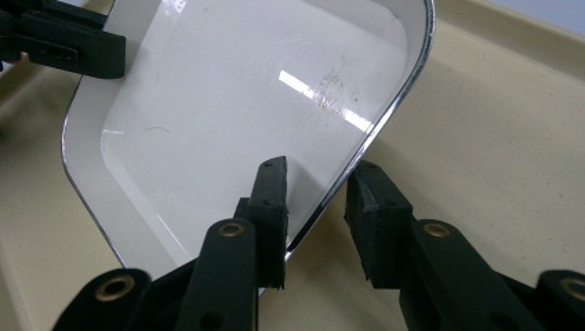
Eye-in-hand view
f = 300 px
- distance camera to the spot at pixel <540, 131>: 118 mm
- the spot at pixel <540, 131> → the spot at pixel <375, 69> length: 79 mm
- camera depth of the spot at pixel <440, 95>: 135 mm
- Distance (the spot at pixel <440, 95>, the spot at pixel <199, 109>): 110 mm
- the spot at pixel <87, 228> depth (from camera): 160 mm
